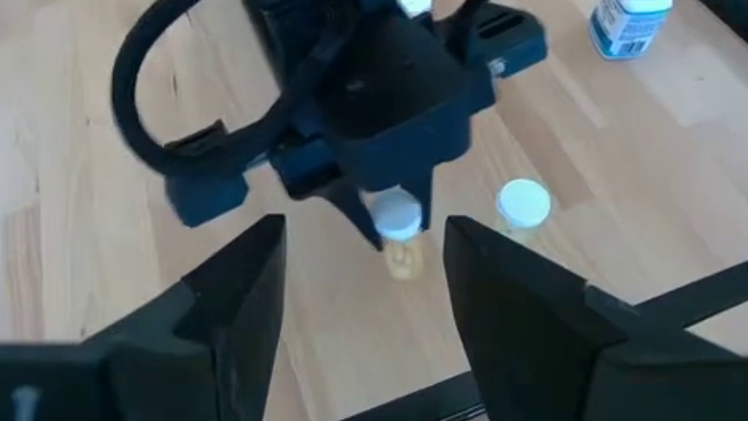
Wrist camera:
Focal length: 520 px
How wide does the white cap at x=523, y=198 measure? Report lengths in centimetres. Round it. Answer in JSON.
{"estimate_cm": 3}
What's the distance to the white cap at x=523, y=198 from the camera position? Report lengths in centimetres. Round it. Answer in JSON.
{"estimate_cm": 28}
